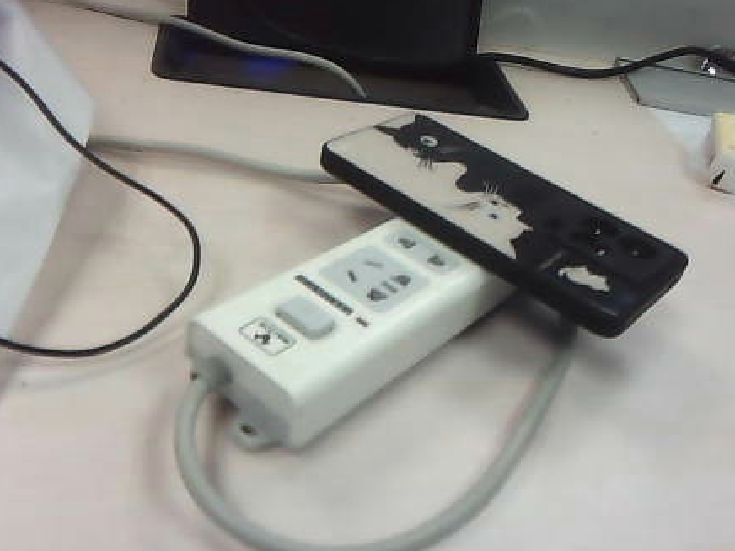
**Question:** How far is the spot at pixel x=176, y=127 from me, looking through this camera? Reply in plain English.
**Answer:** Roughly 46.4 centimetres.

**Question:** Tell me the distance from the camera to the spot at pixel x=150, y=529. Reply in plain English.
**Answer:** I'd estimate 24.3 centimetres.

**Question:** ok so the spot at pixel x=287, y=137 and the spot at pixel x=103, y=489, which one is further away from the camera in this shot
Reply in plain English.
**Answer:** The spot at pixel x=287, y=137 is deeper.

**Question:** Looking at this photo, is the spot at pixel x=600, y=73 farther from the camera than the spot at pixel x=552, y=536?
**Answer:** yes

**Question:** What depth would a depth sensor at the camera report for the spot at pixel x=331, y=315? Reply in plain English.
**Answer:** The depth is 28.7 centimetres.

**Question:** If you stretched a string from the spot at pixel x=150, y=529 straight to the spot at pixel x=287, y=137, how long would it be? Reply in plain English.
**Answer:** Roughly 28.8 centimetres in a straight line.

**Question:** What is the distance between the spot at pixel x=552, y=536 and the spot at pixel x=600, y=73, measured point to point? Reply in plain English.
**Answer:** Just about 49.4 centimetres.

